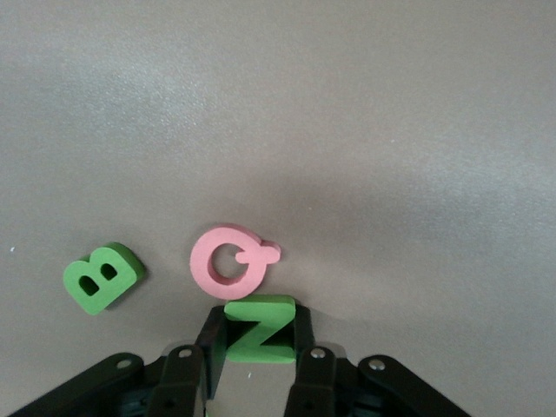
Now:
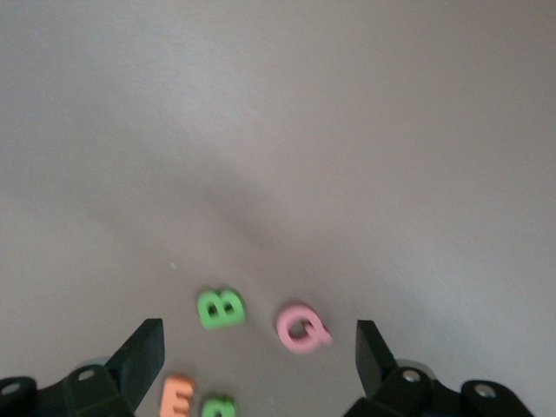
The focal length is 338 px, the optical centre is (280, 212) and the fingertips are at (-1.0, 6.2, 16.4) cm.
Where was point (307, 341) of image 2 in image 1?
[241, 276]
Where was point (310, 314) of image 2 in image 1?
[235, 235]
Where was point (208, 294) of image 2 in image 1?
[72, 264]
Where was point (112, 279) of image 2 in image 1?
out of view
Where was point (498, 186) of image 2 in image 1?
out of view
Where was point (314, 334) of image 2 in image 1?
[250, 258]
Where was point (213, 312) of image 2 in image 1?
[89, 285]
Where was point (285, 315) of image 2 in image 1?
[195, 248]
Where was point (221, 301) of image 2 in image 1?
[93, 266]
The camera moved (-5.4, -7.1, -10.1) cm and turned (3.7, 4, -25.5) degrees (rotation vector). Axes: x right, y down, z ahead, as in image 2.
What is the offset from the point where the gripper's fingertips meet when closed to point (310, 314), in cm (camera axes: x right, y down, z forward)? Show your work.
Same point in image 1: (235, 235)
Lens distortion: small
Corrected for the turn = (235, 235) rotated by (-3.7, -4, 25.5) degrees = (201, 229)
Parallax in x = 201 - 310 = -109 px
Pixels from centre = 201 - 280 = -79 px
Depth = (focal length · move right - pixels from centre · move ahead) / parallax = (338 · (-5.4) - (-79) · (-10.1)) / (-109) = (-1825.2 - 797.9) / (-109) = -2623.1 / (-109) = 24.1 cm
Right of the camera = (x - centre x) · depth / focal length = (310 - 280) · 24.1 / 338 = 2.1 cm
Down from the camera = (y - centre y) · depth / focal length = (314 - 212) · 24.1 / 338 = 7.3 cm
Offset = (right, down, depth) - fingertips = (2.1, 7.3, 24.1) - (-1.0, 6.2, 16.4) = (3.1, 1.1, 7.7) cm
Between the fingers? no
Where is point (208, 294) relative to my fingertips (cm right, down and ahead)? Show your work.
Same point in image 1: (72, 264)
Lens distortion: small
Corrected for the turn = (72, 264) rotated by (-3.7, -4, 25.5) degrees = (31, 183)
Parallax in x = 31 - 208 = -177 px
Pixels from centre = 31 - 280 = -249 px
Depth = (focal length · move right - pixels from centre · move ahead) / parallax = (338 · (-5.4) - (-249) · (-10.1)) / (-177) = (-1825.2 - 2514.9) / (-177) = -4340.1 / (-177) = 24.5 cm
Right of the camera = (x - centre x) · depth / focal length = (208 - 280) · 24.5 / 338 = -5.2 cm
Down from the camera = (y - centre y) · depth / focal length = (294 - 212) · 24.5 / 338 = 5.9 cm
Offset = (right, down, depth) - fingertips = (-5.2, 5.9, 24.5) - (-1.0, 6.2, 16.4) = (-4.2, -0.3, 8.1) cm
Between the fingers? no
